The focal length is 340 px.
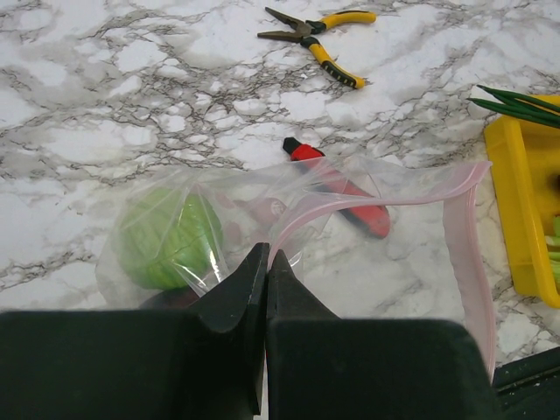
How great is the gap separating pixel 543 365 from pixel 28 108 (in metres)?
0.664

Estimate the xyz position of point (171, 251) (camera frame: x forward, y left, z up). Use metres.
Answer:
(0.292, 0.095, -0.032)

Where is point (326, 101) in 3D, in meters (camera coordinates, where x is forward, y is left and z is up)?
(0.432, -0.056, 0.143)

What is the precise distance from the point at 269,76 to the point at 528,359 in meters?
0.463

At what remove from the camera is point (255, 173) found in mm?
395

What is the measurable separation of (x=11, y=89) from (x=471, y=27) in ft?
1.975

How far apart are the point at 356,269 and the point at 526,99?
276mm

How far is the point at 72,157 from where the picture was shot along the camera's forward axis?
1.221 ft

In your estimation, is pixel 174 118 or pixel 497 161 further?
pixel 497 161

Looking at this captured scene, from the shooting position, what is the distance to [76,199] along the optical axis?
364 millimetres

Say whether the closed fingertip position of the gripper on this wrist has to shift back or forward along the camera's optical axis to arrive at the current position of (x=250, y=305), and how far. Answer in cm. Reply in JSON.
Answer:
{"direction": "back", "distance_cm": 6.6}

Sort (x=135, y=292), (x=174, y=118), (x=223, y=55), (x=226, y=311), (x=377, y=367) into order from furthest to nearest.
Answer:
(x=223, y=55) > (x=174, y=118) > (x=135, y=292) > (x=226, y=311) > (x=377, y=367)

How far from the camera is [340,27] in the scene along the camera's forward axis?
18.04 inches

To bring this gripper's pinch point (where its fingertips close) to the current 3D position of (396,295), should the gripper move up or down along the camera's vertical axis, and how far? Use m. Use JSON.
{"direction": "down", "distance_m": 0.075}

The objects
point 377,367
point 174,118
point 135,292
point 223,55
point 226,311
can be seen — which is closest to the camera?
point 377,367

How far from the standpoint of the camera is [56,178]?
0.365m

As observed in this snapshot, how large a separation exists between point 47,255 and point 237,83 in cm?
28.5

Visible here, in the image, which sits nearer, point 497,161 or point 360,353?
point 360,353

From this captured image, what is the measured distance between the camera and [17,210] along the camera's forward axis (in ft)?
1.159

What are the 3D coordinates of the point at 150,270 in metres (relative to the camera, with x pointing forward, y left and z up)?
(0.293, 0.113, -0.049)

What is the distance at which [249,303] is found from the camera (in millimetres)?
84

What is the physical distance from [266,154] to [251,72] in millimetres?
110

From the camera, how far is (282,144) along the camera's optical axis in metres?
0.411

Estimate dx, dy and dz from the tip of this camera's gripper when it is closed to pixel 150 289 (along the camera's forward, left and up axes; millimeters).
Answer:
(160, 113, -49)

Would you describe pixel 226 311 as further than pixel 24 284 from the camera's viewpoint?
No

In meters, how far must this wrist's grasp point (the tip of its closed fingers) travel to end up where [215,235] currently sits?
0.185

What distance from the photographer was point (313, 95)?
43.1 centimetres
